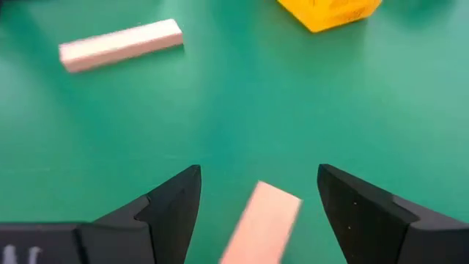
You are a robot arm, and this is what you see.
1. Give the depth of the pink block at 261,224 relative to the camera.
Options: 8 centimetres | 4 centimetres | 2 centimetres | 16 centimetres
16 centimetres
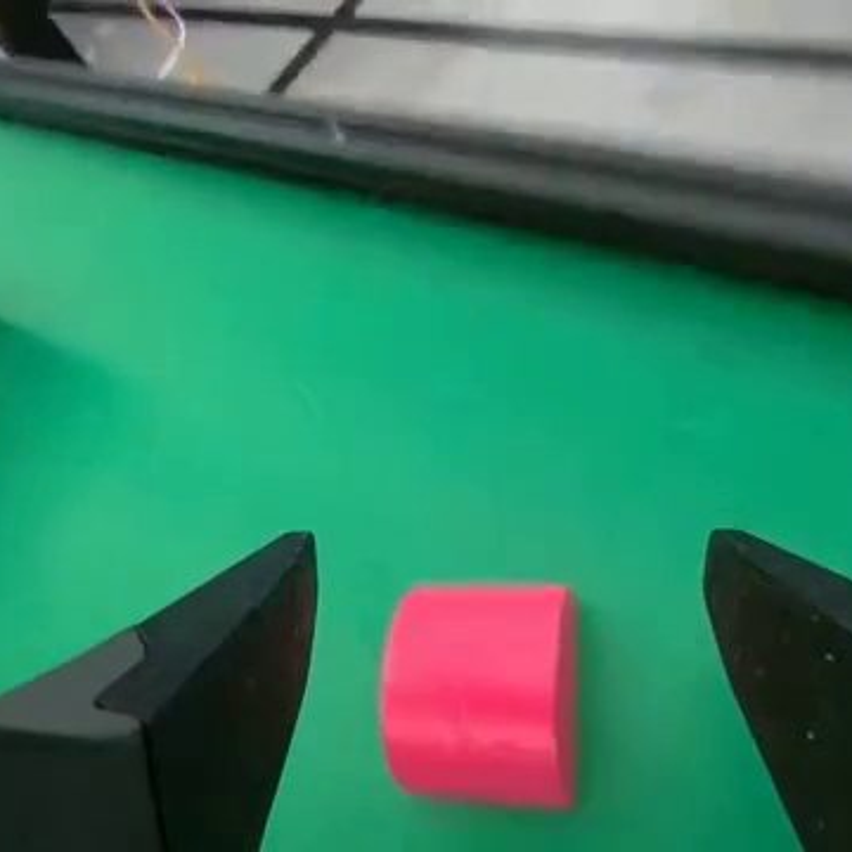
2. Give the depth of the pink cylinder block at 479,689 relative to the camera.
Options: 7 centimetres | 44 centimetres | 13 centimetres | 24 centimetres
13 centimetres
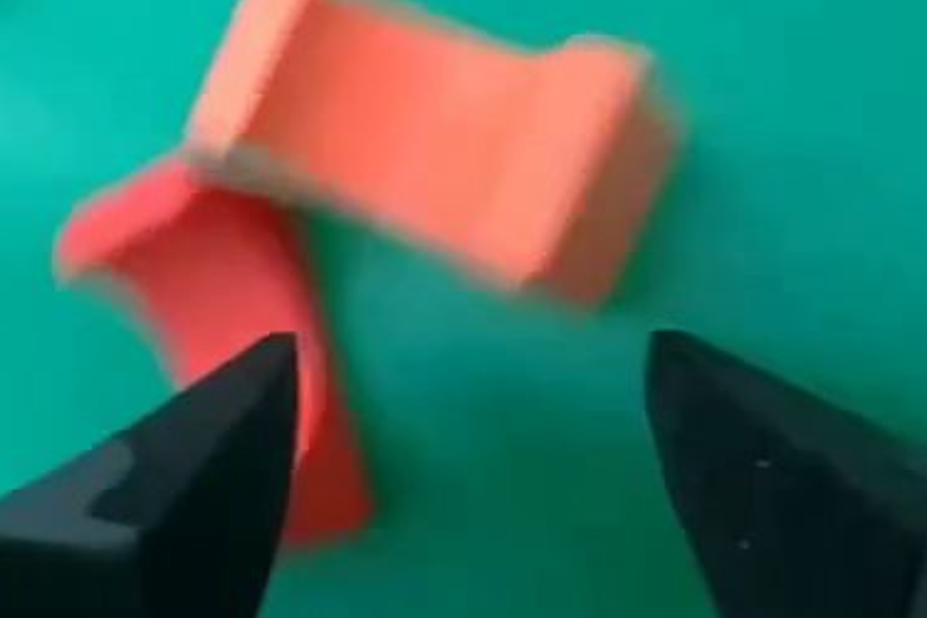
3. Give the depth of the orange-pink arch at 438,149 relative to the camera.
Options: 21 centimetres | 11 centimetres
11 centimetres
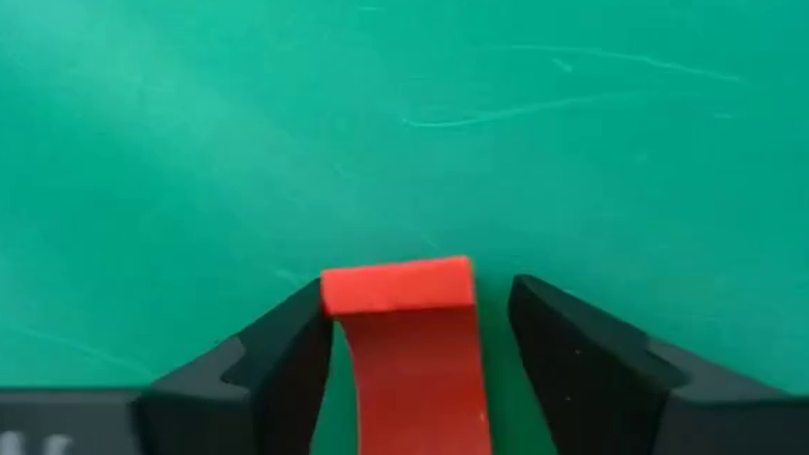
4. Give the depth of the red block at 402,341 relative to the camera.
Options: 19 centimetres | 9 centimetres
9 centimetres
